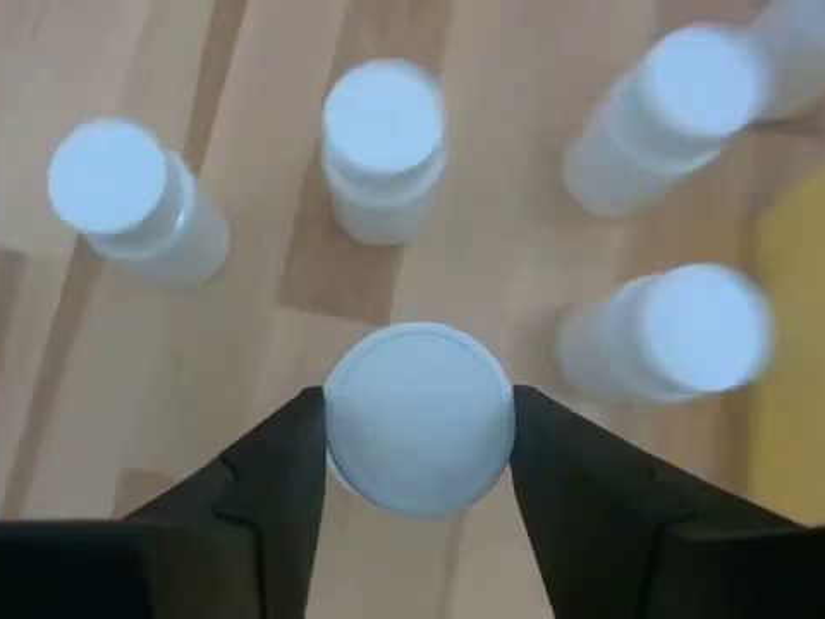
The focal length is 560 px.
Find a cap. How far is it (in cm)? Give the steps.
Position in the image: (418, 387)
Edge pixels: (419, 324), (419, 516)
Span in the image = 516 - 324 = 192 px
Physical span ≈ 3.5 cm
Distance from the camera = focal length · physical span / span in the image = 560 · 3.5 / 192 = 10.2 cm
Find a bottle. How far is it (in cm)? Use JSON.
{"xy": [128, 198], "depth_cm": 15.9}
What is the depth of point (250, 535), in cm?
5.7
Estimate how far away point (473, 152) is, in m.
0.234
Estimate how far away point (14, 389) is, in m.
0.221
